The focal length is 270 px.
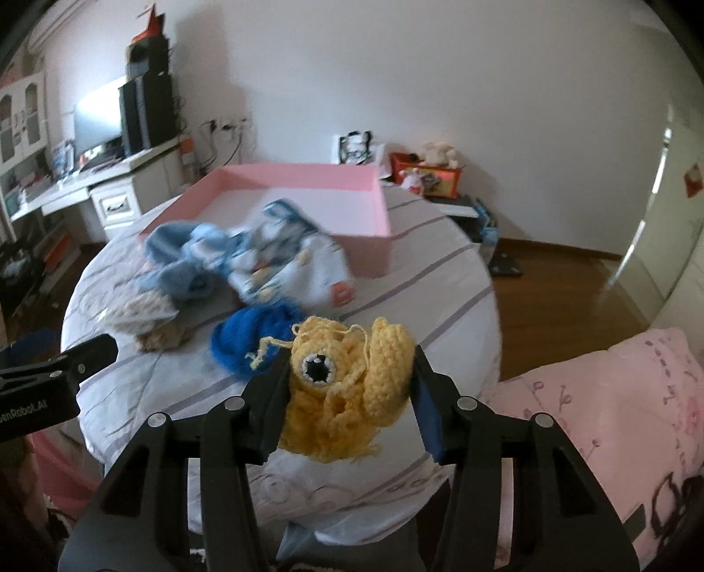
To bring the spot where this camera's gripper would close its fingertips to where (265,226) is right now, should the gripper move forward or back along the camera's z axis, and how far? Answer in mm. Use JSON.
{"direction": "forward", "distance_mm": 77}

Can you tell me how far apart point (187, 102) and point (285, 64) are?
0.61 metres

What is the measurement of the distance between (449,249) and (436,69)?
1.39m

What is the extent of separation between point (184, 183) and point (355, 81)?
1.11 meters

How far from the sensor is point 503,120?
1.25 meters

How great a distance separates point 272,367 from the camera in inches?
3.89

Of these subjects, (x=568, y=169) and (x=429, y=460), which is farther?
(x=568, y=169)

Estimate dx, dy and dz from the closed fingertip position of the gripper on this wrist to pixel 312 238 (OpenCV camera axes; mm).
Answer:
(-29, -71, 79)

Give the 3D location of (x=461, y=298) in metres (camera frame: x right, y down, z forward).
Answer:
(0.123, 0.017, 0.275)

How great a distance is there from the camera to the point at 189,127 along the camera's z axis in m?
1.20

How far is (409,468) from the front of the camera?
15.5 cm

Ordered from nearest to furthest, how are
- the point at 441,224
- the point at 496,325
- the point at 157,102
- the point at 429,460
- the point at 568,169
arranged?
the point at 429,460 → the point at 496,325 → the point at 441,224 → the point at 157,102 → the point at 568,169

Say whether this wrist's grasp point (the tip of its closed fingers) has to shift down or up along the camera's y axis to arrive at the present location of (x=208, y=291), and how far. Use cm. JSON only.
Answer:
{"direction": "up", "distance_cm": 2.8}

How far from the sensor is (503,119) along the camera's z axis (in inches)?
49.04

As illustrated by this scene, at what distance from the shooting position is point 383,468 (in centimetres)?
15.1

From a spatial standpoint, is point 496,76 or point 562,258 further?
point 562,258

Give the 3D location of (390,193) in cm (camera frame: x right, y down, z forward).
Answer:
(7.8, -16.4, 47.9)

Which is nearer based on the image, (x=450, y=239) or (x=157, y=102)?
(x=450, y=239)

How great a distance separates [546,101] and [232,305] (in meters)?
2.06

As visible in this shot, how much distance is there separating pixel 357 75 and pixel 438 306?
140.3 cm

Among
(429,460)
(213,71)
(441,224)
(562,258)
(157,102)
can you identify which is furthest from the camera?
(562,258)

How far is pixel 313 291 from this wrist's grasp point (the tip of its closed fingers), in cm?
7.2

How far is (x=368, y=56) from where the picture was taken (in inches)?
41.12

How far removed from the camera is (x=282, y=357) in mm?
105

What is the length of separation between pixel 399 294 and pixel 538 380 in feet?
1.33

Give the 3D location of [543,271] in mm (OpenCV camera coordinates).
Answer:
(1505, -85, 1692)

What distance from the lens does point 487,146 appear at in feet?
4.51
